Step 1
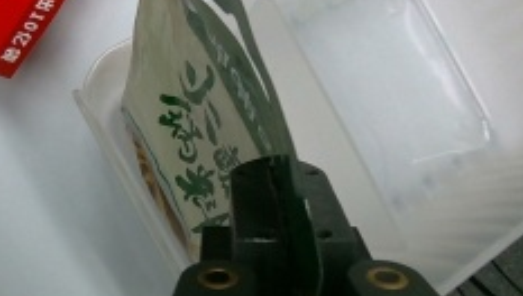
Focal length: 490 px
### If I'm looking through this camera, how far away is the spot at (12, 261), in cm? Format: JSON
{"estimate_cm": 21.3}

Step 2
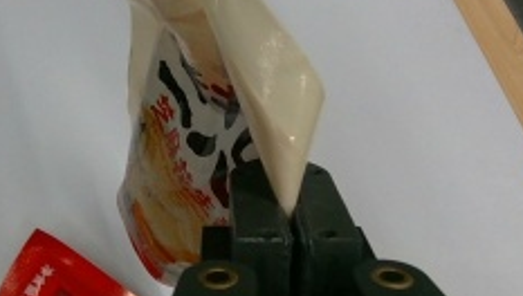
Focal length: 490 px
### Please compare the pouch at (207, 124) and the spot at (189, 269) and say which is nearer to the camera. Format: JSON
{"estimate": "spot at (189, 269)"}

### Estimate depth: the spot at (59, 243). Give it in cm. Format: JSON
{"estimate_cm": 24.2}

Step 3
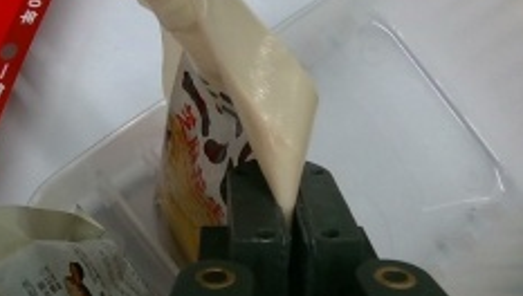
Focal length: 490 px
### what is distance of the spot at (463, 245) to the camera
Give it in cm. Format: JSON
{"estimate_cm": 25.7}

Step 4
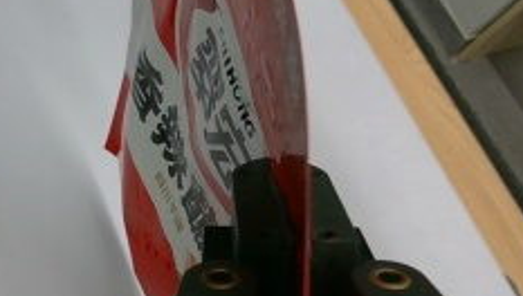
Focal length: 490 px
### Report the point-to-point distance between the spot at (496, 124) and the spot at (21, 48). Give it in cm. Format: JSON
{"estimate_cm": 145.1}

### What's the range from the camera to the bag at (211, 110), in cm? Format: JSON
{"estimate_cm": 13.7}

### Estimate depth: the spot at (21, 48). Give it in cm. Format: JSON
{"estimate_cm": 34.0}

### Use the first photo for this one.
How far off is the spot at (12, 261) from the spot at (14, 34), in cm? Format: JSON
{"estimate_cm": 10.2}

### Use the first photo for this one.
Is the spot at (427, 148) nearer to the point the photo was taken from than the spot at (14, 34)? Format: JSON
{"estimate": false}

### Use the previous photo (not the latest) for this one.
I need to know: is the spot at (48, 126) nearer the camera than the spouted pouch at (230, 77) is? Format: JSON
{"estimate": false}

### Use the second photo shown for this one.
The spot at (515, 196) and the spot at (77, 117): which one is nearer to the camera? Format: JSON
{"estimate": "spot at (77, 117)"}

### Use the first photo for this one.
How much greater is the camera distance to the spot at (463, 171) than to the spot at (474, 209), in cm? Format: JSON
{"estimate_cm": 4.7}

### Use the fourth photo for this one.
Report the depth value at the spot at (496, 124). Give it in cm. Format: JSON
{"estimate_cm": 149.9}

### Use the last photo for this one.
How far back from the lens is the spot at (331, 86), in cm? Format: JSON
{"estimate_cm": 43.8}

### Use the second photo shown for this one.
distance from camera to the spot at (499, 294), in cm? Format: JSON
{"estimate_cm": 33.7}

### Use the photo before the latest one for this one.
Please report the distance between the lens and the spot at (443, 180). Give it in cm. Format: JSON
{"estimate_cm": 26.5}

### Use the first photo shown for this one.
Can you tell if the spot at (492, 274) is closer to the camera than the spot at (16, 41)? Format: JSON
{"estimate": false}

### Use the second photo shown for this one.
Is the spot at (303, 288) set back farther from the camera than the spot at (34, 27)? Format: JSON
{"estimate": false}

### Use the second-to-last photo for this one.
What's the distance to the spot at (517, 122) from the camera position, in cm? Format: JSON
{"estimate_cm": 25.8}

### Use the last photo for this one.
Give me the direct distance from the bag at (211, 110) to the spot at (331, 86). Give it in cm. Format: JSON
{"estimate_cm": 31.4}

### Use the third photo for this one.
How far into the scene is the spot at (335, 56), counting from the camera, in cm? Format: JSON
{"estimate_cm": 26.8}

